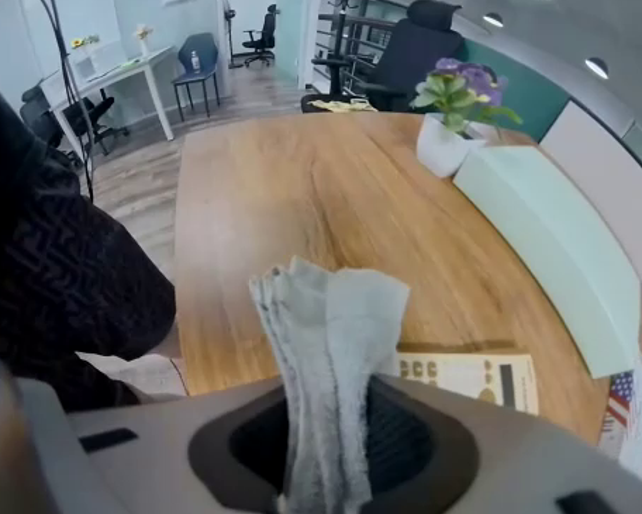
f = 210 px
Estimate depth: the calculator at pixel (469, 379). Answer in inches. Somewhere near 4.7 in.
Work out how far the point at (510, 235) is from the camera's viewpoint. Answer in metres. I'd estimate 0.194 m.
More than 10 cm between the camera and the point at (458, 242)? yes
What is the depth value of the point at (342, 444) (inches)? I'd say 2.8 in.
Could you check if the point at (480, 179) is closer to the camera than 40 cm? yes
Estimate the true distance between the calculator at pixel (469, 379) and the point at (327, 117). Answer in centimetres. I'd say 38.1 cm.
